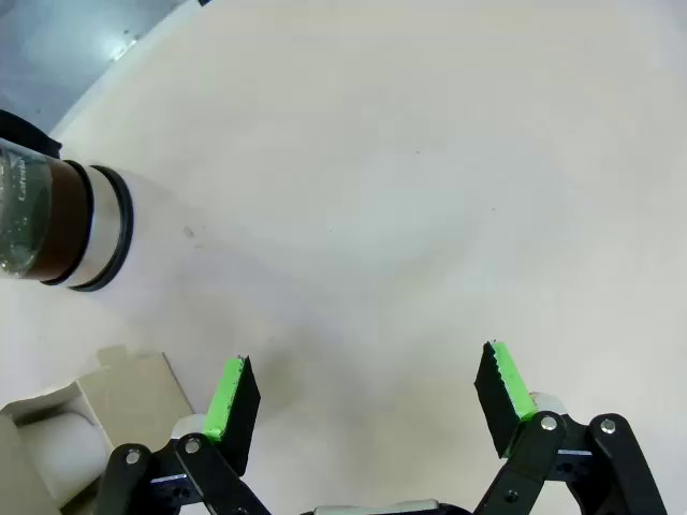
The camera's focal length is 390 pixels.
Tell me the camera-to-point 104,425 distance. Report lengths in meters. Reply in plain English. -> Depth: 0.16 m.
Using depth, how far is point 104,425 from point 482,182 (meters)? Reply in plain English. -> My estimate is 0.26 m.
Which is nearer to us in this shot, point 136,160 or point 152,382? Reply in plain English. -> That would be point 152,382.
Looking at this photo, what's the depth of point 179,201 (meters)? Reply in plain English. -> 0.26 m or so.
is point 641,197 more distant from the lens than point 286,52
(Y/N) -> N
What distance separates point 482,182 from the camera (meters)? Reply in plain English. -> I'd say 0.23 m.
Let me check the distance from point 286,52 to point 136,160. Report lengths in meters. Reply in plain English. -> I'd say 0.14 m.
